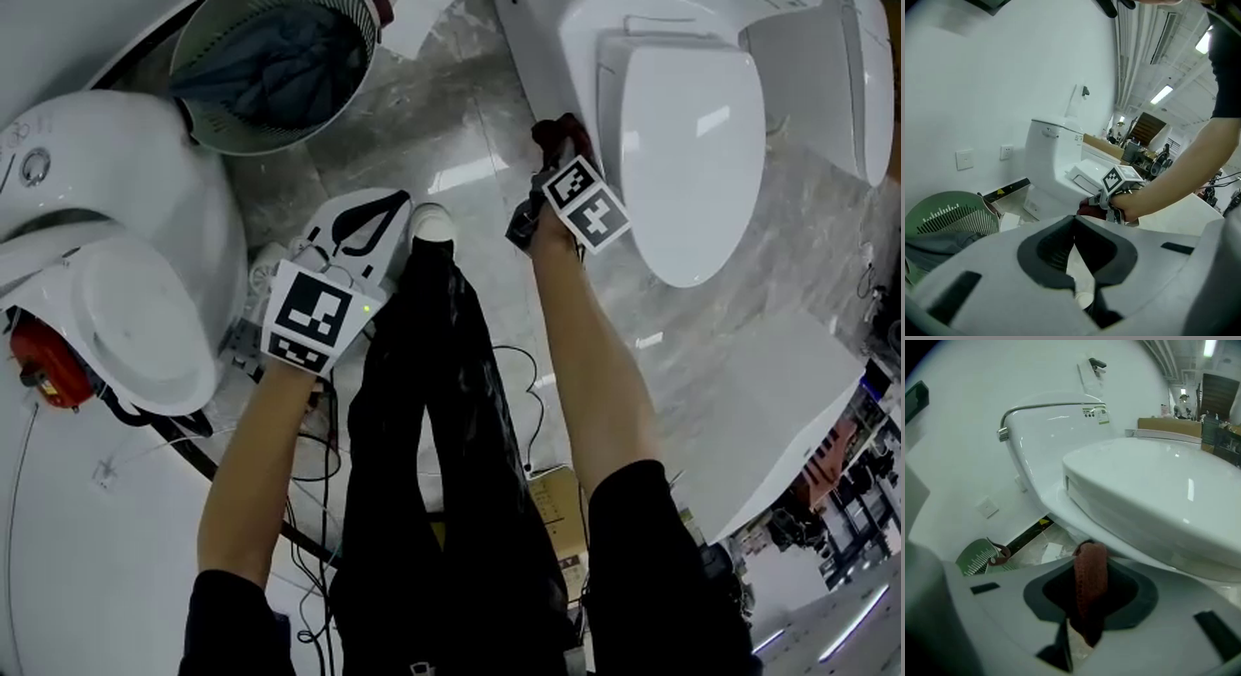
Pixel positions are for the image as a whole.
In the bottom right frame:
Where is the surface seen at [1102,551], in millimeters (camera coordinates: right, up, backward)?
(28, -44, -90)

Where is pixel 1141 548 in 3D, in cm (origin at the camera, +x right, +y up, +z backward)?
(6.1, -3.8, -7.3)

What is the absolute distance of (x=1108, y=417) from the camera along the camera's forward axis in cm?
28.6

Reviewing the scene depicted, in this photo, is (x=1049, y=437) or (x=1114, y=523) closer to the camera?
(x=1114, y=523)

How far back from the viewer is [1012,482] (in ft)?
1.657

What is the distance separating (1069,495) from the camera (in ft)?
0.587

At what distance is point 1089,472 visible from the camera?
0.320 ft

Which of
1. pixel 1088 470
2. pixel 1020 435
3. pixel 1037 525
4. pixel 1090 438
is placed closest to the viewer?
pixel 1088 470

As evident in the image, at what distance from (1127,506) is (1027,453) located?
0.240 m

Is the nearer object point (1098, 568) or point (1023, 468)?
point (1098, 568)

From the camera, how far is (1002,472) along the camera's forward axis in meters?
0.457

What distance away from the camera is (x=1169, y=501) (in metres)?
0.044

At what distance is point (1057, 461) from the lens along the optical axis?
0.832ft

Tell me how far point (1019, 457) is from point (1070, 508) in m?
0.175

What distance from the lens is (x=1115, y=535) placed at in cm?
9.9

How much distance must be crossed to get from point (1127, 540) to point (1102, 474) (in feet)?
0.227

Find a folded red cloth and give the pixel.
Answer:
(1091, 585)

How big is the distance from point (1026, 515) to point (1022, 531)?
0.112m
